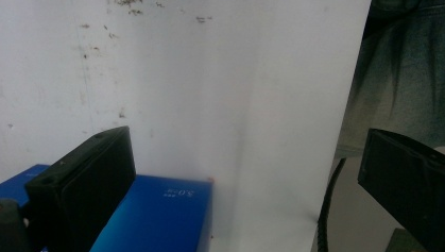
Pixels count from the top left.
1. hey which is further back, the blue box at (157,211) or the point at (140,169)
the point at (140,169)
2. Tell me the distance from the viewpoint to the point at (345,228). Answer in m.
~1.085 meters
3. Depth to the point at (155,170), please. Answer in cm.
~30.0 centimeters
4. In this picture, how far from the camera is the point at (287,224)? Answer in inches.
~12.2 inches
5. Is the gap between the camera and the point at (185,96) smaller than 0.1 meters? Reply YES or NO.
NO
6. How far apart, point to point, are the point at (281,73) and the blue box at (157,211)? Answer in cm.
~19.5 centimeters
